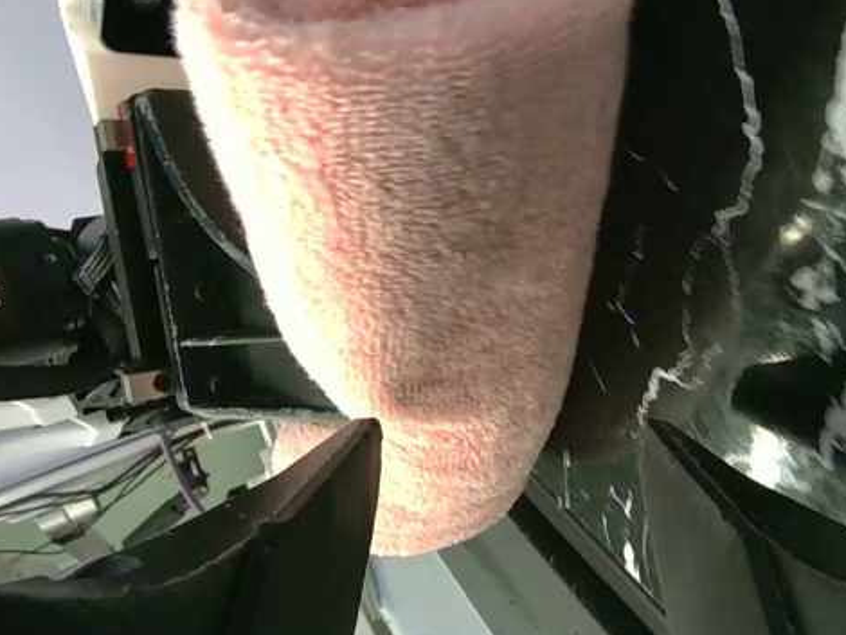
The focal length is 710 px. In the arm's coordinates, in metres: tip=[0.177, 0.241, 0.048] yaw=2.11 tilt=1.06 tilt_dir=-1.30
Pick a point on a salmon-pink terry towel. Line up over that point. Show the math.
Salmon-pink terry towel: pixel (407, 69)
Going straight down, the gripper lands at: (655, 377)
Error right in the picture ≈ -0.005 m
Error up in the picture ≈ 0.075 m
Picture right, in the arm's axes = (cos(yaw), sin(yaw)) = (cos(2.11), sin(2.11)) = (-0.513, 0.858)
Picture up, in the arm's axes = (-sin(yaw), cos(yaw)) = (-0.858, -0.513)
Move = error right * picture right + error up * picture up = -0.005 * (-0.513, 0.858) + 0.075 * (-0.858, -0.513) = (-0.062, -0.043) m
Target = tip + move = (0.177, 0.241) + (-0.062, -0.043) = (0.115, 0.198) m
Length of the move = sqrt((-0.062)^2 + (-0.043)^2) = 0.075 m
Lined up already (within 0.02 m)? 0.075 >= 0.02, so no
